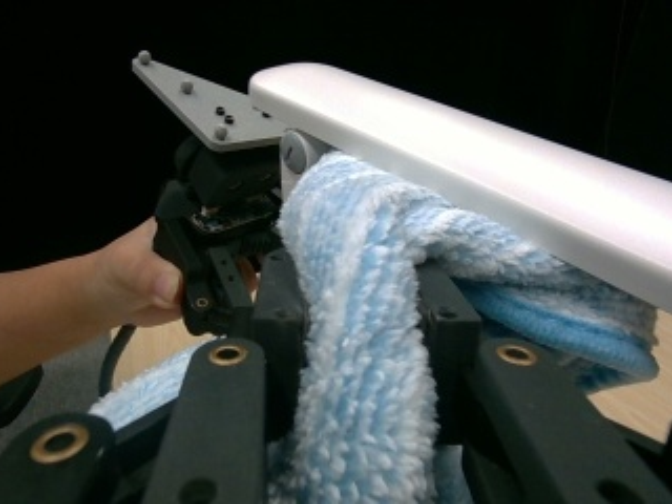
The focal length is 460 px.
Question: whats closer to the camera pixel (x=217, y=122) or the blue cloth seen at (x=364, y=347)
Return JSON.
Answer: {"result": "blue cloth seen at (x=364, y=347)"}

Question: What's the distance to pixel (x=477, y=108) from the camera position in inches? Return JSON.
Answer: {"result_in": 62.4}

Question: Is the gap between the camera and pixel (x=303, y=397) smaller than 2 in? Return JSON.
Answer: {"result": false}

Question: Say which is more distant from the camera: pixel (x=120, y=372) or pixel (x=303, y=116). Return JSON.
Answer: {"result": "pixel (x=120, y=372)"}

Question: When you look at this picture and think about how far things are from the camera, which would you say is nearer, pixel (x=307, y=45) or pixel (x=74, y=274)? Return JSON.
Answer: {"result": "pixel (x=74, y=274)"}

